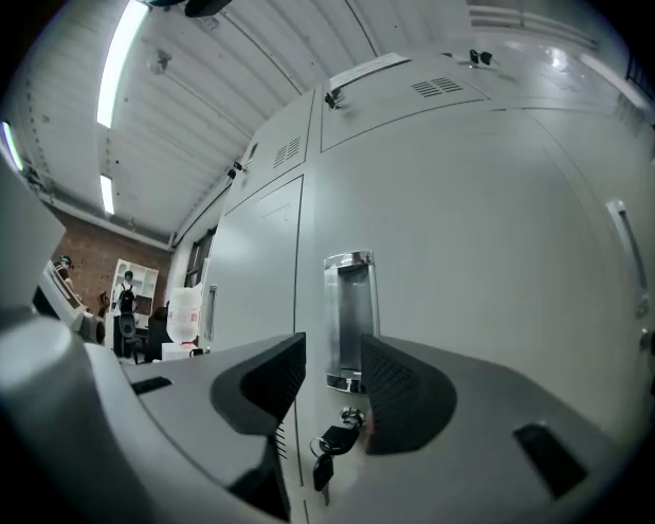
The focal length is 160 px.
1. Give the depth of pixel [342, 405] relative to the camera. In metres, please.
0.110m
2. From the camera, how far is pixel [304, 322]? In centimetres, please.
15.2cm
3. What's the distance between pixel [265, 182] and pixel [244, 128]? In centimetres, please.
184.8cm
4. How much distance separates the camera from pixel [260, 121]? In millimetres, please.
1287mm
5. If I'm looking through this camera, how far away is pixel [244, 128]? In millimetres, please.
1338mm
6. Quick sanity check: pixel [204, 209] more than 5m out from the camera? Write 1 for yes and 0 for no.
0
